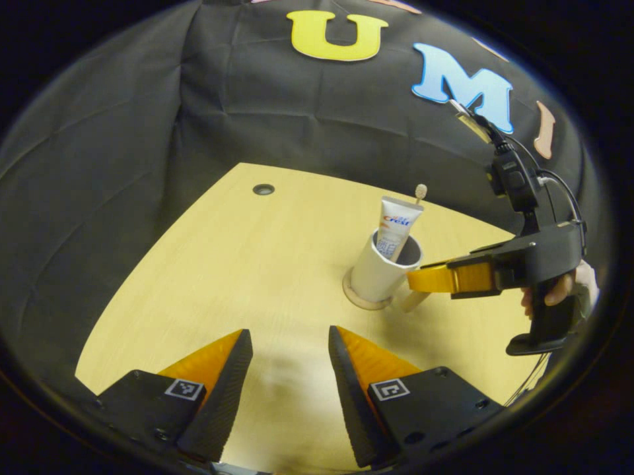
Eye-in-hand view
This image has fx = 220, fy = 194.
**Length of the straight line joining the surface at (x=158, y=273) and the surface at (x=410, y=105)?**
The actual distance between the surface at (x=158, y=273) and the surface at (x=410, y=105) is close to 34.0 in.

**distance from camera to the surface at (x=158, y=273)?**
By my estimate, the surface at (x=158, y=273) is 10.5 in from the camera.

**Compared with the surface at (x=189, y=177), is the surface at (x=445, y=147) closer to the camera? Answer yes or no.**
Yes

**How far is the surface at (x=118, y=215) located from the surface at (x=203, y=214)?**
A straight line from the surface at (x=118, y=215) to the surface at (x=203, y=214) would be 18.1 in long.

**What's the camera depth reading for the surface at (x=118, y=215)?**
From the lens, the surface at (x=118, y=215) is about 19.1 in away.

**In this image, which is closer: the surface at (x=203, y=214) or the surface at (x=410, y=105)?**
Weighing the surface at (x=203, y=214) against the surface at (x=410, y=105) for camera distance, the nearer is the surface at (x=203, y=214).

